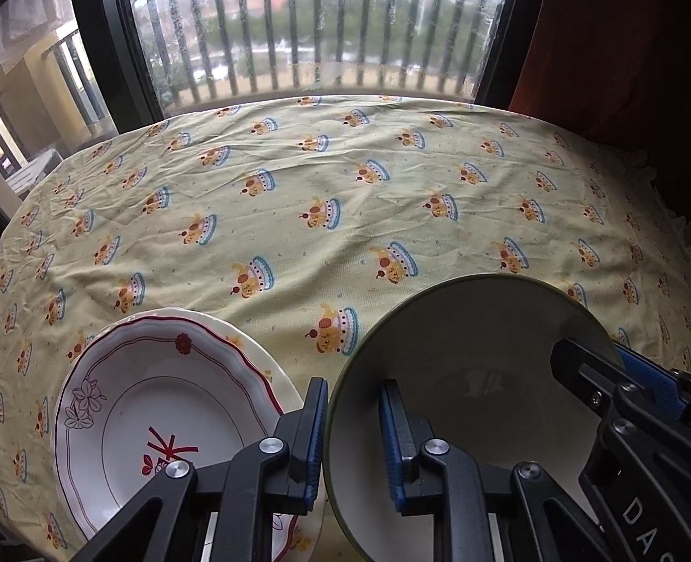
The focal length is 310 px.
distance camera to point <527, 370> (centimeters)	11.7
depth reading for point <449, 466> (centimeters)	6.5
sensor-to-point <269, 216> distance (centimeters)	27.6
